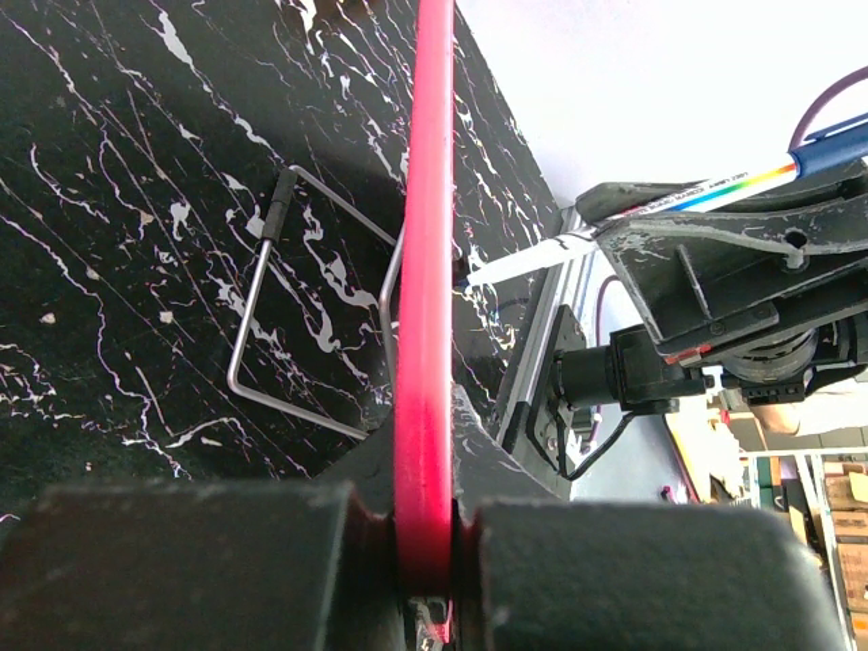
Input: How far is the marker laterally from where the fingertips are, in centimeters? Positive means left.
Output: -14.3
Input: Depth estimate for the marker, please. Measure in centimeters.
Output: 18.2
